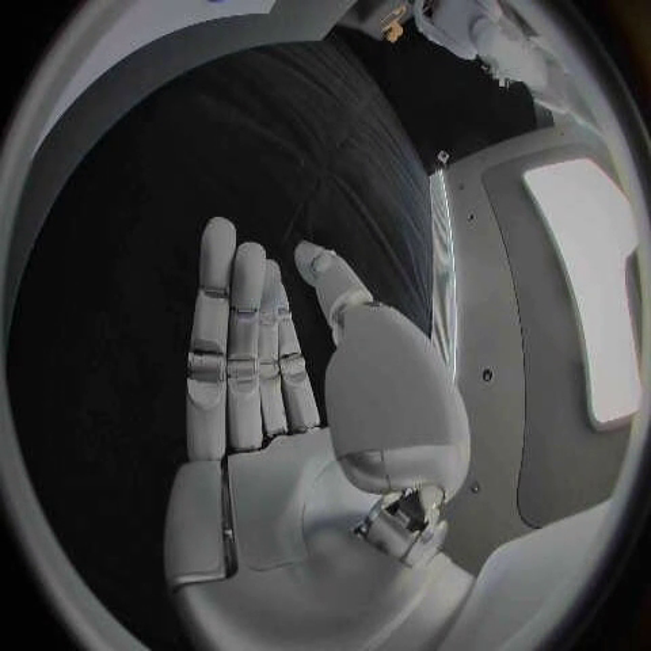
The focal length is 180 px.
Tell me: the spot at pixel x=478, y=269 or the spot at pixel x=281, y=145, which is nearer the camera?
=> the spot at pixel x=281, y=145
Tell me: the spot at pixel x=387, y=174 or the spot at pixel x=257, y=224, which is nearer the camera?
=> the spot at pixel x=257, y=224
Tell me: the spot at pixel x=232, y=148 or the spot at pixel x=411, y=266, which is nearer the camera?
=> the spot at pixel x=232, y=148
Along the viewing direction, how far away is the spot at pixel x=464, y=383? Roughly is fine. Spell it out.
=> one hundred twenty-three centimetres
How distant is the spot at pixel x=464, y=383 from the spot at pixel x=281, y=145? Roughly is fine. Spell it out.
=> one hundred eighty-two centimetres
